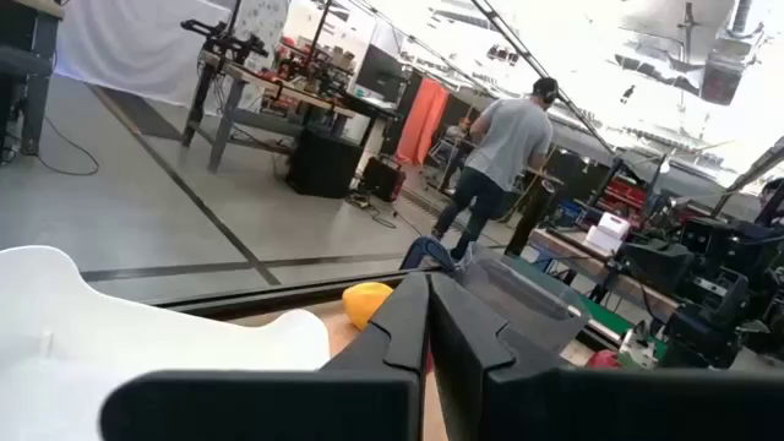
Input: Along the tool's pointing axis, how far past the tip is the yellow fruit located at column 365, row 295 (inches)? Leave out the unit.
Output: 11.1
Input: The yellow fruit located at column 365, row 295 on the left side of the tool? Yes or no?
Output: yes
